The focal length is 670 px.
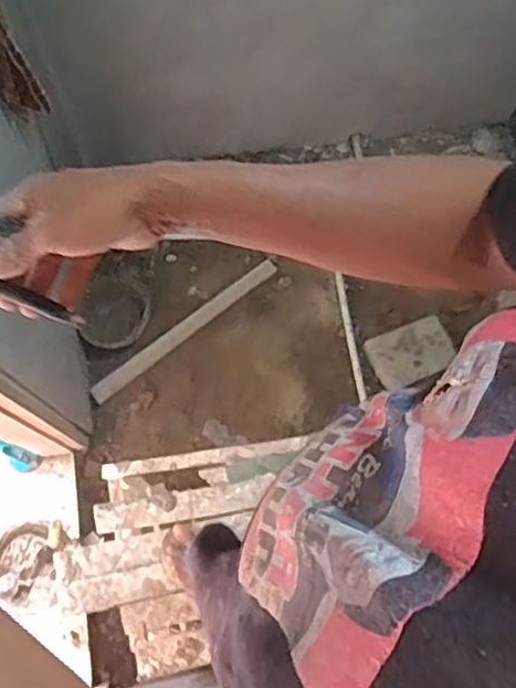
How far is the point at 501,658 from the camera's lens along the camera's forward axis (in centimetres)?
20.7

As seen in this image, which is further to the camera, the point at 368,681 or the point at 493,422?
the point at 493,422

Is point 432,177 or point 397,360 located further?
point 397,360

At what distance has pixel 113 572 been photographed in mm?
1368

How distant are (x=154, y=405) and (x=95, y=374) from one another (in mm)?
247

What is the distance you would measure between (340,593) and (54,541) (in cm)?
185.7

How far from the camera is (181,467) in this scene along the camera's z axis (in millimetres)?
1927

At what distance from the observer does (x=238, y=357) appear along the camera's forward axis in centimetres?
252.7

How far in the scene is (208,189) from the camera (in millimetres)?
423

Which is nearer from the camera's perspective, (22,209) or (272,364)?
(22,209)

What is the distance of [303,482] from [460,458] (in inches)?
6.17

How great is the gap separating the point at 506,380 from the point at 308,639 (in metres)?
0.136

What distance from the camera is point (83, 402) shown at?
2298 mm

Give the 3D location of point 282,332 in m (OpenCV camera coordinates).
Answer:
(0.088, -0.048, 2.505)

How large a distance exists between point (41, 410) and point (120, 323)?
757 millimetres

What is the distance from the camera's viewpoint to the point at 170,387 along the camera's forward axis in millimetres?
2460

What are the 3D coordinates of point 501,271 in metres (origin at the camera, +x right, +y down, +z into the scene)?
(0.155, -0.048, 0.435)

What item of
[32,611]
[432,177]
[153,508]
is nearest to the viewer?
[432,177]

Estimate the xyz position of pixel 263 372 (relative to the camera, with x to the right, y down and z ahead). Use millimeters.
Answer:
(18, 102, 2561)

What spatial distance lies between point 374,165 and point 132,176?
15.8cm

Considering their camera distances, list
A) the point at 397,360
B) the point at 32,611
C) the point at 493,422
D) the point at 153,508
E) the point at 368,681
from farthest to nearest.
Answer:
the point at 397,360 → the point at 32,611 → the point at 153,508 → the point at 493,422 → the point at 368,681

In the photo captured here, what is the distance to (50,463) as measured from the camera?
2260 millimetres

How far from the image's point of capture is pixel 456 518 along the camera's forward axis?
0.269 metres
